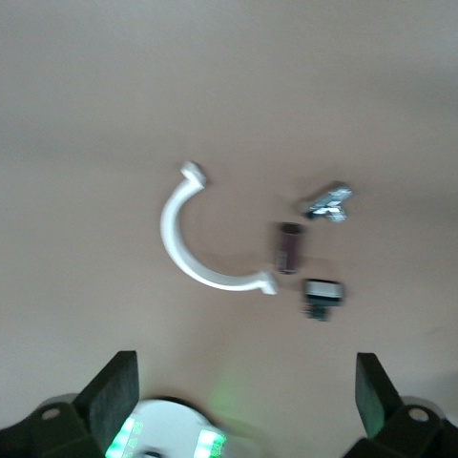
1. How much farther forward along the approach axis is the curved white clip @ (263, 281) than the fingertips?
32.2cm or so.
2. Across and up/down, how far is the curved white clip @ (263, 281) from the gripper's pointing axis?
The gripper should go 0.1cm to the right and 2.9cm down.
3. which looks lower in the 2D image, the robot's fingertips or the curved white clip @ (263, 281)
The robot's fingertips are lower in the 2D image.
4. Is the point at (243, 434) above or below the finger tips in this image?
The point at (243, 434) appears below the finger tips in the image.
